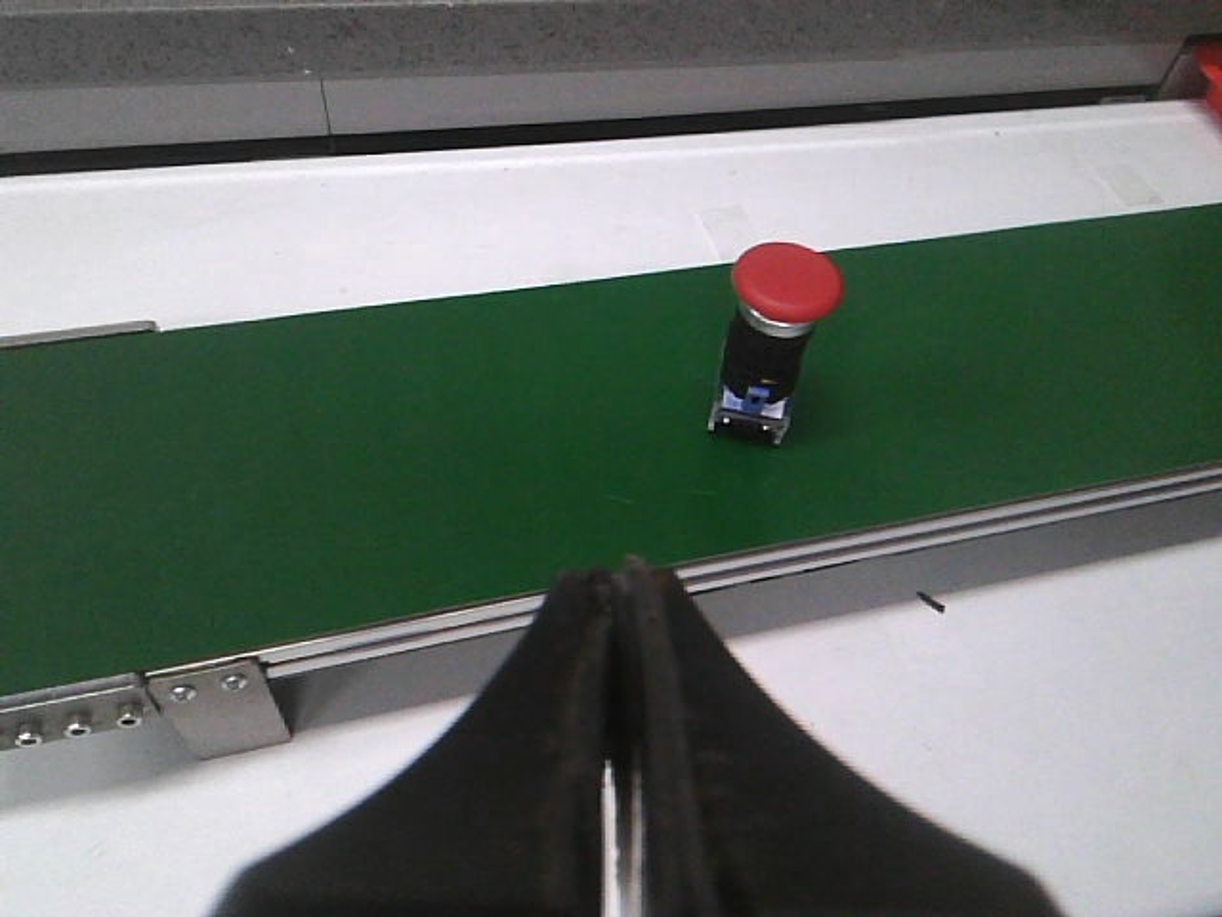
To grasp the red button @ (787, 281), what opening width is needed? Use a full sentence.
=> The breadth of the red button @ (787, 281) is about 3.6 centimetres.
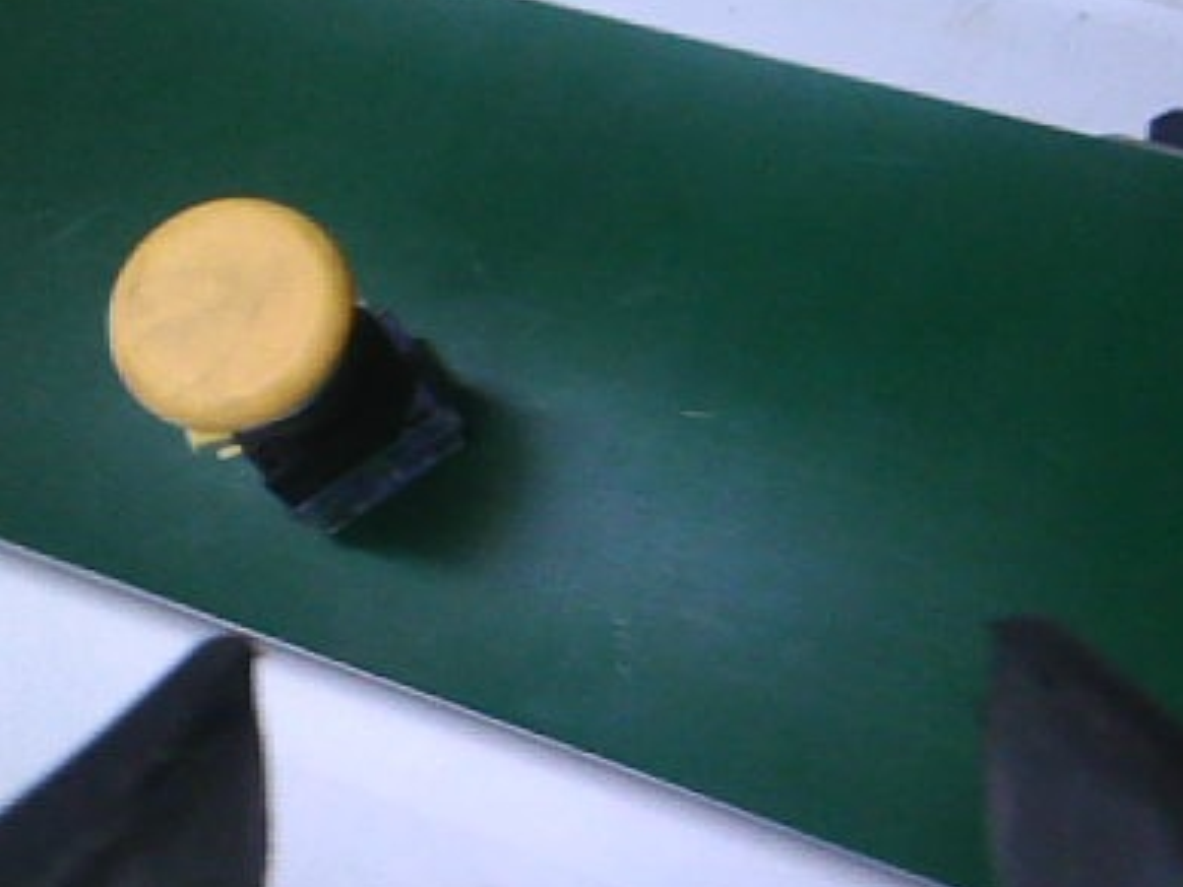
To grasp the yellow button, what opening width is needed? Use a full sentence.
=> The breadth of the yellow button is about 3.6 centimetres.
